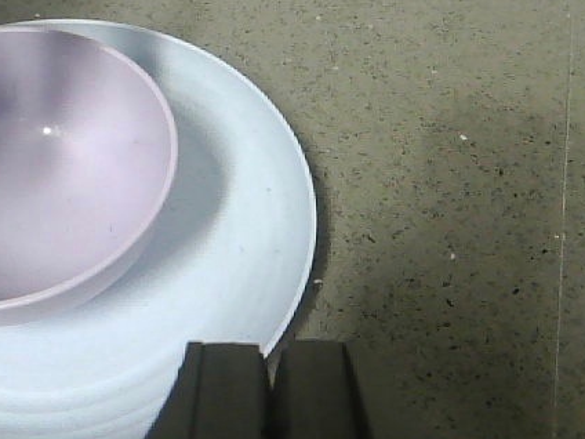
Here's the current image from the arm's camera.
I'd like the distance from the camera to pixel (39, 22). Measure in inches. About 13.3 inches from the camera.
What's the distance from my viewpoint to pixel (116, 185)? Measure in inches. I'd estimate 11.9 inches.
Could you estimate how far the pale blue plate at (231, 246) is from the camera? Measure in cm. Roughly 29.9 centimetres from the viewpoint.
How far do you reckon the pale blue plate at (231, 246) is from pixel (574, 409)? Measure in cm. It's about 15.7 centimetres.
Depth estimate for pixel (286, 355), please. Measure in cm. It's about 10.2 centimetres away.
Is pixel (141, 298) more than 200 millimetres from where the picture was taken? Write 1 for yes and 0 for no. 1
